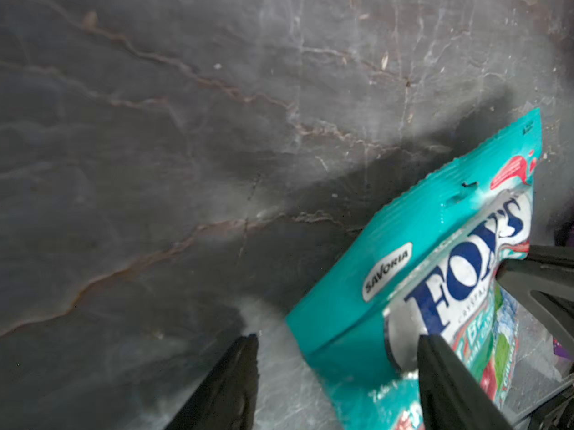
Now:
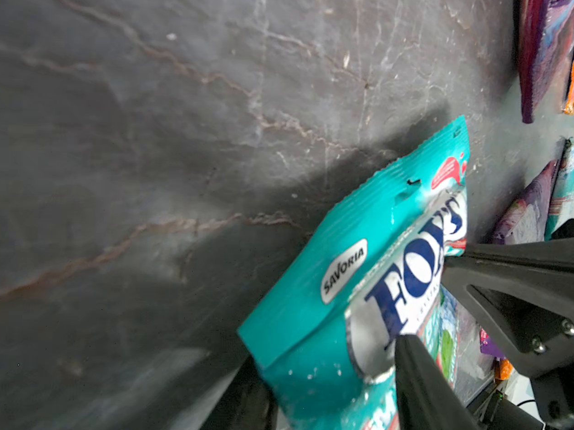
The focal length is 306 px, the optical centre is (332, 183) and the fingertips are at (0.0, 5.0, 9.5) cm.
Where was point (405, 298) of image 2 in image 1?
[447, 301]
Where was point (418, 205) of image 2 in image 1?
[472, 207]
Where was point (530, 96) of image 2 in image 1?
out of view
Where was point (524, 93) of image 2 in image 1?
out of view
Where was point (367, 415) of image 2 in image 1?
[403, 406]
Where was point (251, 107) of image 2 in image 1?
[289, 118]
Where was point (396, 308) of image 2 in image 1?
[437, 310]
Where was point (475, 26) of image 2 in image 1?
out of view
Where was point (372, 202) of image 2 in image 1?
[421, 205]
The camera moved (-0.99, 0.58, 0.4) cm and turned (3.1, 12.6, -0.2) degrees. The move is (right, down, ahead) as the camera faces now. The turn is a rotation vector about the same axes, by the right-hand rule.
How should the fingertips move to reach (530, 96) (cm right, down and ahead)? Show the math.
In image 1: out of view, so can't triangulate
Depth by eye ≈ 20.6 cm
Right of the camera ≈ 13.3 cm
Down from the camera ≈ -5.5 cm
From the fingertips = (right, down, depth) - fingertips = (13.3, -5.5, 20.6) - (0.0, 5.0, 9.5) = (13.3, -10.5, 11.1) cm
Would the fingertips close on that exact spot? no
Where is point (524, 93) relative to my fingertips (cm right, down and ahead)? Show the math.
In image 1: out of view, so can't triangulate
Depth by eye ≈ 20.8 cm
Right of the camera ≈ 13.0 cm
Down from the camera ≈ -5.7 cm
From the fingertips = (right, down, depth) - fingertips = (13.0, -5.7, 20.8) - (0.0, 5.0, 9.5) = (13.0, -10.7, 11.3) cm
Would the fingertips close on that exact spot? no
